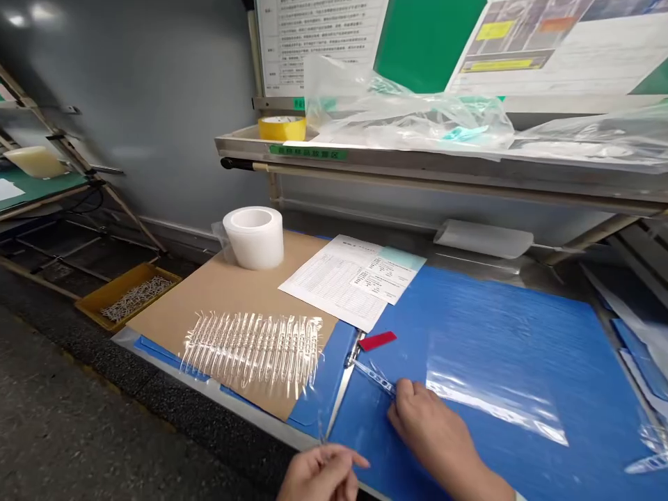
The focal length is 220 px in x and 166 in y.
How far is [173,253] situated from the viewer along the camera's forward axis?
145.5 centimetres

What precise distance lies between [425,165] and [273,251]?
1.100 ft

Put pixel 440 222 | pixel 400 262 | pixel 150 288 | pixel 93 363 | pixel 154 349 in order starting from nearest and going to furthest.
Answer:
pixel 154 349, pixel 400 262, pixel 440 222, pixel 93 363, pixel 150 288

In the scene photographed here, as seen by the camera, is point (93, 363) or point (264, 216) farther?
point (93, 363)

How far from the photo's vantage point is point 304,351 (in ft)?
1.214

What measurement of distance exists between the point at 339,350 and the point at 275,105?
0.652 metres

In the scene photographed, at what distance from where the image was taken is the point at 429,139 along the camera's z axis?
0.320m

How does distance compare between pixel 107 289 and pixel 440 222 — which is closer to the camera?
pixel 440 222

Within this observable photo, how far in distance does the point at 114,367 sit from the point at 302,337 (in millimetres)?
1386

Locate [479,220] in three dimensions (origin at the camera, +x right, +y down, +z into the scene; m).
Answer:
(0.356, -0.103, 0.675)

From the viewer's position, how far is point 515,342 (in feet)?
1.565

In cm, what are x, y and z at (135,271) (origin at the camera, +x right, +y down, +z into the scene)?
(-135.9, 19.2, 122.9)

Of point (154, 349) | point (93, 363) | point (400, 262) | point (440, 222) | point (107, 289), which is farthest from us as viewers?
point (107, 289)

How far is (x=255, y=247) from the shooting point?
1.477 ft

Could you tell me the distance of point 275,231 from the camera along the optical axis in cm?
44.3

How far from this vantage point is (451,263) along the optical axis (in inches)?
25.59

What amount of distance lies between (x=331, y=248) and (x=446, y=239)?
0.281 meters

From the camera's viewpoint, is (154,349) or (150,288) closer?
(154,349)

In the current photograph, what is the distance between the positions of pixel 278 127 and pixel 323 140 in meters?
0.100

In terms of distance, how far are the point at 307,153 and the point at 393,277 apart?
391mm

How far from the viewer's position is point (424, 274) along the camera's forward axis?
0.586 metres

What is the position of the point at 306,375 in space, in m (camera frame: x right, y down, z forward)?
(-0.045, 0.262, 0.343)

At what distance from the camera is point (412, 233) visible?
721mm
